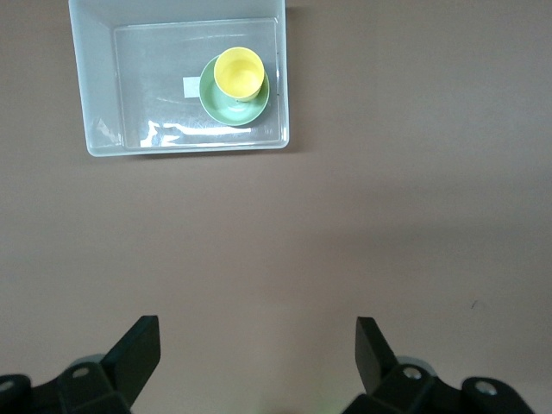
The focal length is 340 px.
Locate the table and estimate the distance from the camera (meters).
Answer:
[258,346], 0.674 meters

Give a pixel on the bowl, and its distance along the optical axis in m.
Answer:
[217, 100], 0.596 m

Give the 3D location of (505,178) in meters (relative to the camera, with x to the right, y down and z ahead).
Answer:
(0.420, -0.059, 0.612)

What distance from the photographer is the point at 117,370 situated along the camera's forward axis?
0.115 m

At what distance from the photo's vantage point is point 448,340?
2.176ft

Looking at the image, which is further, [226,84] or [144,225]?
[144,225]

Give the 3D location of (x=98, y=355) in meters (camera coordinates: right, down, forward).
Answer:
(-0.373, 0.300, 0.686)

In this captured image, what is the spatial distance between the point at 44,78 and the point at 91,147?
199 mm

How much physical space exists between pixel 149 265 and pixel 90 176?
7.93 inches

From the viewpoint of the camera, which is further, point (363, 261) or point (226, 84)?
point (363, 261)

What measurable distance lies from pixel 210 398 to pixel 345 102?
2.135 feet

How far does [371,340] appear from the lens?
12.7 centimetres

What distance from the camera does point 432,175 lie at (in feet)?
2.014

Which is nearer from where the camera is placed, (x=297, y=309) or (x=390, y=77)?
(x=390, y=77)

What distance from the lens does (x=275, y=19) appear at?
57.7 cm

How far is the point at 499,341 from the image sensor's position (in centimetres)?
66.2

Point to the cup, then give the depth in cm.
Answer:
(240, 72), 53.6 cm

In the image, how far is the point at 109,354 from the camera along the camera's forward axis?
0.117 meters

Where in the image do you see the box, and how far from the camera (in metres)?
(95, 95), 0.547 metres

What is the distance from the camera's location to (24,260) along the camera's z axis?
65.6 cm

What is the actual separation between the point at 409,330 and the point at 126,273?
57.2cm
